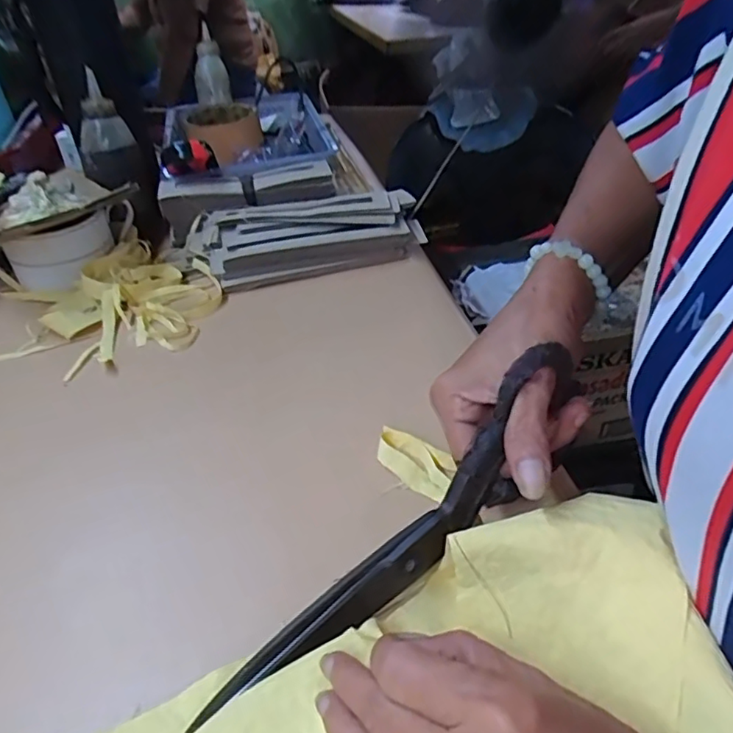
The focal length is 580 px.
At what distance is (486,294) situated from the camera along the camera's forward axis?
719 millimetres

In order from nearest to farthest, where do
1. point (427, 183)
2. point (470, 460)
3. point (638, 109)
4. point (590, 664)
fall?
point (590, 664), point (470, 460), point (638, 109), point (427, 183)

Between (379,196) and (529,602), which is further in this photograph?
(379,196)

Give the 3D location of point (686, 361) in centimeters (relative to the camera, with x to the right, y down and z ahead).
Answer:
(10.9, -0.2, 19.7)

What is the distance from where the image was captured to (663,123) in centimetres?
29.6

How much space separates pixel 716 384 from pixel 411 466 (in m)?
0.174

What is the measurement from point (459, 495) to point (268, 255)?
0.959 ft

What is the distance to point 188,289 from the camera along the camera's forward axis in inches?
19.24

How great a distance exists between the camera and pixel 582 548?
0.244 metres

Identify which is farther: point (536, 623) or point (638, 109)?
point (638, 109)

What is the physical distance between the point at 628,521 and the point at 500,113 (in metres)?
0.812

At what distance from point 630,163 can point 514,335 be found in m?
0.136

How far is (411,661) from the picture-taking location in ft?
0.615

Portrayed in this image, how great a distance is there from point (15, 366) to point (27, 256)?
97 mm

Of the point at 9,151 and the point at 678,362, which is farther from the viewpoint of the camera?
the point at 9,151

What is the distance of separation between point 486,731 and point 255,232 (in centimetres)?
41.2

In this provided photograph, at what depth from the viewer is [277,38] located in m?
2.430

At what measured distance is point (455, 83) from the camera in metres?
0.887

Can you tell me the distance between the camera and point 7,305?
48.7 centimetres

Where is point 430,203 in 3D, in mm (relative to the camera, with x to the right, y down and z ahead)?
(101, -259, 915)

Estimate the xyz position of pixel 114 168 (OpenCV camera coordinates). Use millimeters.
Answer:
(-227, -178, 520)

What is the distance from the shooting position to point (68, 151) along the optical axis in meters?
0.650

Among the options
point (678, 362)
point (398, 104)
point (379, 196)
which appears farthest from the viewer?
point (398, 104)
